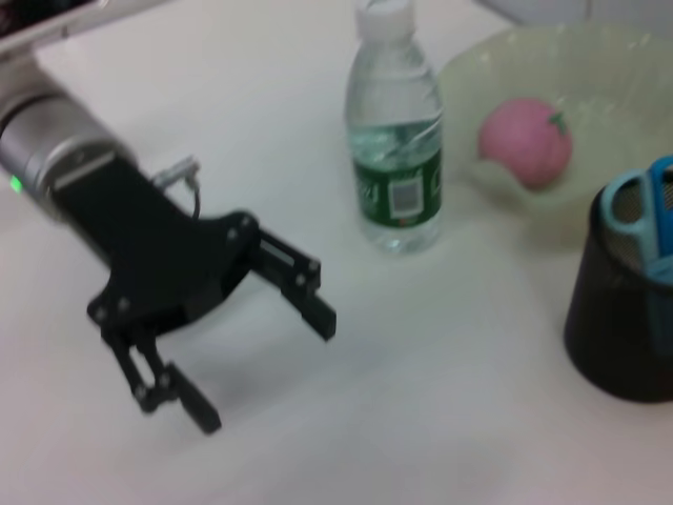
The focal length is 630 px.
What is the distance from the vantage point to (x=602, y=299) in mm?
308

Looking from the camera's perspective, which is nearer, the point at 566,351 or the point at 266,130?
the point at 566,351

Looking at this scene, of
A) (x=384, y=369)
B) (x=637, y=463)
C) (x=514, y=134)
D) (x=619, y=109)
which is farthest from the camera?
(x=619, y=109)

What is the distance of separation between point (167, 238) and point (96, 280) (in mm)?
193

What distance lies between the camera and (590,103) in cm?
52.0

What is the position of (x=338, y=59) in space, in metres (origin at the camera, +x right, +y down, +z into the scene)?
(-0.006, -0.193, 0.635)

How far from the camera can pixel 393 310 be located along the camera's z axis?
40.4cm

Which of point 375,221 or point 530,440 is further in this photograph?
point 375,221

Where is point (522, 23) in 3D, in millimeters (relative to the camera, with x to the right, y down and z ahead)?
(176, -228, 634)

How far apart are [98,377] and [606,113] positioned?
1.392ft

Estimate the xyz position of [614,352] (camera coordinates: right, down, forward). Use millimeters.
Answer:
(136, 50, 322)

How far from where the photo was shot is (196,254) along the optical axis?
0.292 metres

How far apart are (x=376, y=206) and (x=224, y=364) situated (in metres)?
0.138

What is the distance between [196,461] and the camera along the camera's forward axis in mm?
351

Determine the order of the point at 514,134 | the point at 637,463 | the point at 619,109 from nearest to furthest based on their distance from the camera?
the point at 637,463, the point at 514,134, the point at 619,109

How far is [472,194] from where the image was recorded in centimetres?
47.6

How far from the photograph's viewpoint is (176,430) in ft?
1.204

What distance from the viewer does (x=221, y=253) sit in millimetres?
291

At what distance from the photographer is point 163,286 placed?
0.922ft

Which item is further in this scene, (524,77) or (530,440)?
(524,77)

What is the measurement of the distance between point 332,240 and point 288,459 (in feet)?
0.557

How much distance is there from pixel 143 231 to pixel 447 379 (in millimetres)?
184

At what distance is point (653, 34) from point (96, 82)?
519mm
